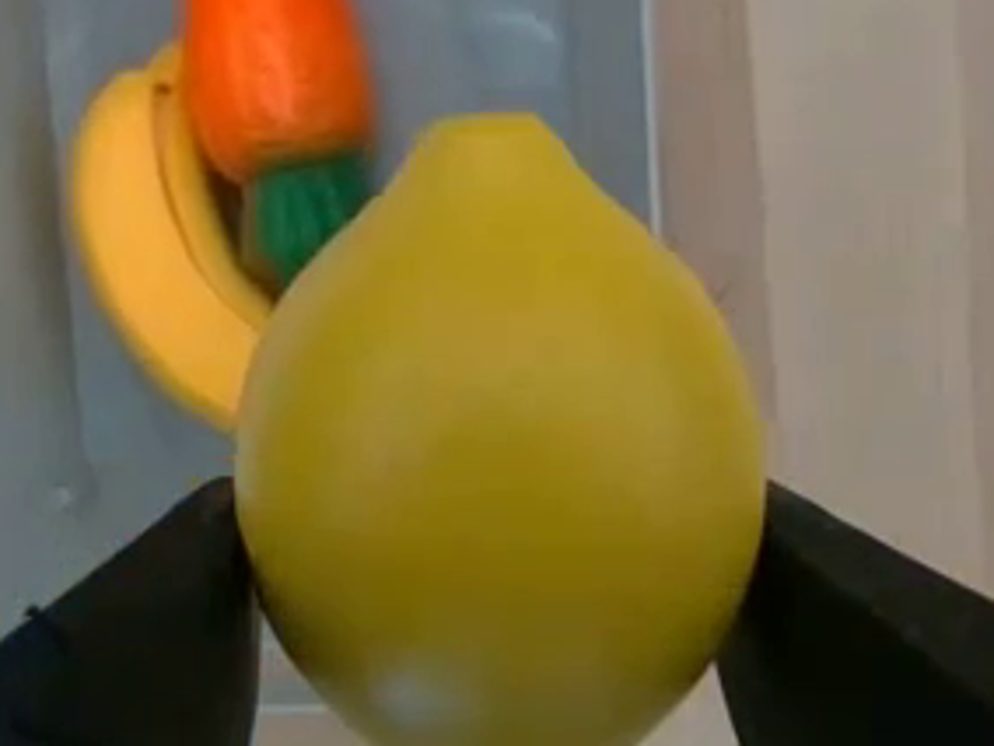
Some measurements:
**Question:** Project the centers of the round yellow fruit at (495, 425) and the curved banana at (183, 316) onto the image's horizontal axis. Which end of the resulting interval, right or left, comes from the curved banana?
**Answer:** left

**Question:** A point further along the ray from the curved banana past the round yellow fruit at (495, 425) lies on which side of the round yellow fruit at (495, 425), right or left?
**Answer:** right

